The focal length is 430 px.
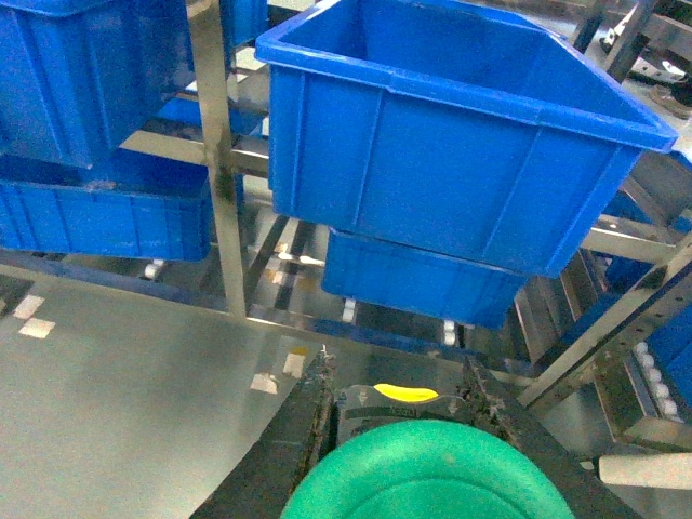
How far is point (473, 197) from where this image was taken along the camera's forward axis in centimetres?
40.3

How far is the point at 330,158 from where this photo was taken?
1.316 feet

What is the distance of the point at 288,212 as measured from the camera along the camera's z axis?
17.86 inches

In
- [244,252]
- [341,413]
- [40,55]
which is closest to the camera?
[341,413]

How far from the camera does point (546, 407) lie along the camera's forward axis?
930 mm

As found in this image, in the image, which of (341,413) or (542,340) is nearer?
(341,413)

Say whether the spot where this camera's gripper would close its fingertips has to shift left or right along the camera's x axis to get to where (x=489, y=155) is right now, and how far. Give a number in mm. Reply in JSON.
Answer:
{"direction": "right", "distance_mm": 108}

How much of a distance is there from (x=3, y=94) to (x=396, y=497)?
1.721ft

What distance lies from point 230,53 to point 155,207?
45.4 centimetres

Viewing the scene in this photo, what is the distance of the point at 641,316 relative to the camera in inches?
27.45

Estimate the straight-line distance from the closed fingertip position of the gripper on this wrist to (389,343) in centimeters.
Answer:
80.1

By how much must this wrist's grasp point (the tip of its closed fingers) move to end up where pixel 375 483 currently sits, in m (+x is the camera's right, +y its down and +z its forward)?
(-0.006, 0.007, -0.041)

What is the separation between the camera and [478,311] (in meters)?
0.937

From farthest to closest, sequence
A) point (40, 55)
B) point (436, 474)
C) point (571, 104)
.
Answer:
point (571, 104)
point (40, 55)
point (436, 474)

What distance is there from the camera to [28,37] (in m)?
0.374

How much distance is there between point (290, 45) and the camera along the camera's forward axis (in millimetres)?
345

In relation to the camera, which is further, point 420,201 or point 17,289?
point 17,289

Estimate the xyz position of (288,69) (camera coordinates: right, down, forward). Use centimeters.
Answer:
(-5.4, -16.4, 35.4)

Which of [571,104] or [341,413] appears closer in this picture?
[341,413]

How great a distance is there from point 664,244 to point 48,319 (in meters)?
1.329

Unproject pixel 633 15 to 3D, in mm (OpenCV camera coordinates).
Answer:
(647, -587, 995)

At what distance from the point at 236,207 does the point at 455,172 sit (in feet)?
1.248

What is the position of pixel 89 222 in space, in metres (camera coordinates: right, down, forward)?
(-0.541, -0.094, 0.876)

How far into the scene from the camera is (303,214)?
17.60 inches

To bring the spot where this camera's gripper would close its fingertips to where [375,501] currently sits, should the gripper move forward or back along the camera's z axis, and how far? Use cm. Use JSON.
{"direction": "back", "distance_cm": 4.2}

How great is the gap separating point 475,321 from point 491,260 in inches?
21.52
